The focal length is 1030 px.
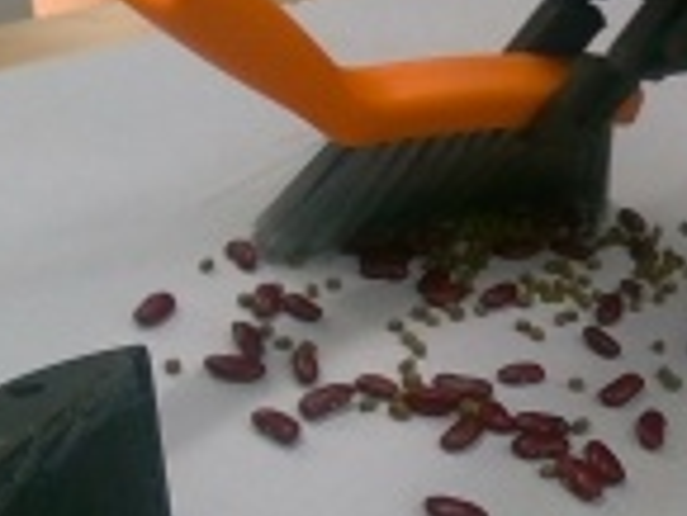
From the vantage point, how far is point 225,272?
0.358 meters

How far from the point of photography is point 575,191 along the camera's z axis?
384mm

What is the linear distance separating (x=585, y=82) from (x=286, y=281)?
0.385ft

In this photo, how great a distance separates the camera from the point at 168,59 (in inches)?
20.70

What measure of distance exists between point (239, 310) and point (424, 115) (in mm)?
85

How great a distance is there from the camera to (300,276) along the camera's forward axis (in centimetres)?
35.6

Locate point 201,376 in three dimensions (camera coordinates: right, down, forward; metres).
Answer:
(-0.039, 0.035, 0.308)

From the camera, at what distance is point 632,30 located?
0.307m

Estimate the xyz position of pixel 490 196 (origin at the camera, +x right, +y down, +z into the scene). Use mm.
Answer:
(54, -22, 376)

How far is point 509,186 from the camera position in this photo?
37.3 centimetres

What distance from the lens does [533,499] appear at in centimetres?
26.2

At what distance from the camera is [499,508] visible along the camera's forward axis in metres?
0.260

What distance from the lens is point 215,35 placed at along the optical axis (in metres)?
0.280

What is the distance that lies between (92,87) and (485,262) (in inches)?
8.41

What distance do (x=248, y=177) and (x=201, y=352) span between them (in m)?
0.118

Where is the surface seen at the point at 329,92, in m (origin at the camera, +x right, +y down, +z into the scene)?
(-0.002, -0.046, 0.304)

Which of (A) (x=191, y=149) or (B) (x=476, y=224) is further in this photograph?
(A) (x=191, y=149)

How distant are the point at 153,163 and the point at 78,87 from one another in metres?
0.082

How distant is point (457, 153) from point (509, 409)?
98mm
